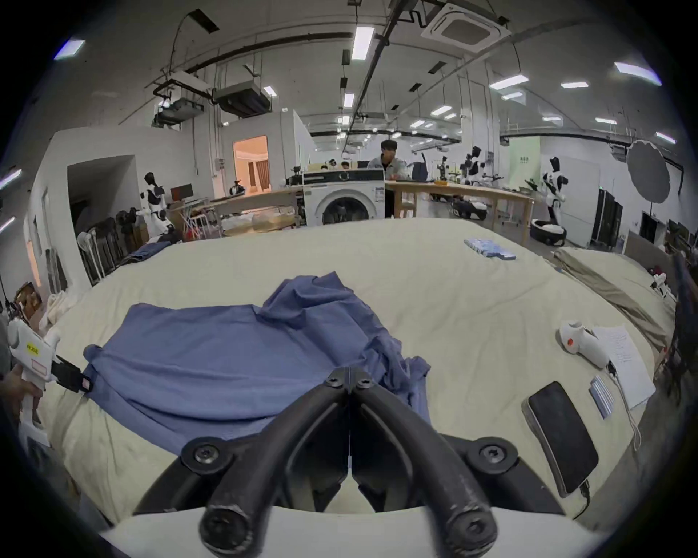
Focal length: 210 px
> pixel x=363, y=187 further from lens than pixel x=312, y=101
Yes or no?
no
> How far away from the viewer does pixel x=414, y=125 sit (metres)? Number only.
6.57
> Let me know the depth of pixel x=512, y=293. (Unit: metres) Number only.
0.38
> Estimate the camera's range to pixel x=227, y=233. (Unit: metres) Number only.
1.66
> Which is nearer to us in this shot, pixel x=191, y=273 or pixel x=389, y=381?
pixel x=389, y=381
